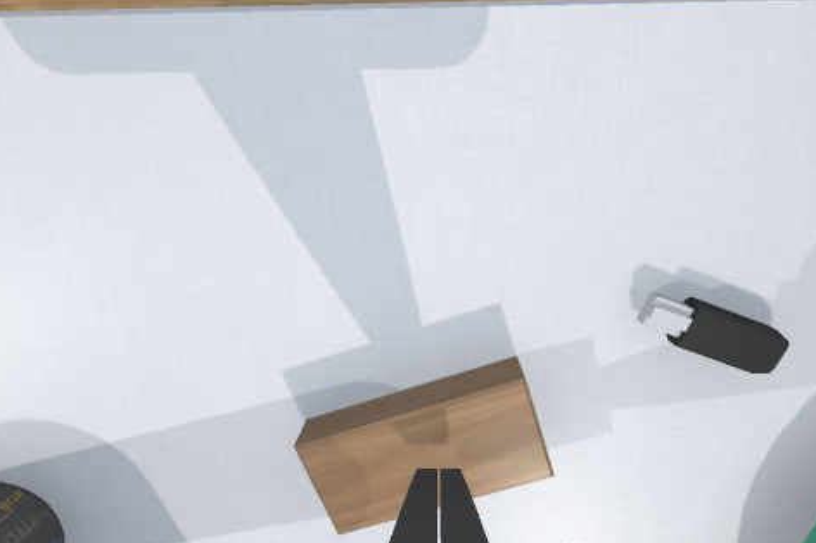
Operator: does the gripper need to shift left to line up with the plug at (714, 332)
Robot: no
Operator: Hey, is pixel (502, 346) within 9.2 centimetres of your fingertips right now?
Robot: yes
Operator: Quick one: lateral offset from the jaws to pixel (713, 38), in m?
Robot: 0.087 metres right to line up with pixel (713, 38).
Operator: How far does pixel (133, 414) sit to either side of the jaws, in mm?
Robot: Should be 125 millimetres left.
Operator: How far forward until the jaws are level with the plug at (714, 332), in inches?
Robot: That'd be 0.8 inches.
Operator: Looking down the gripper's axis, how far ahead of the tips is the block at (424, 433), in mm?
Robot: 9 millimetres along the approach axis.
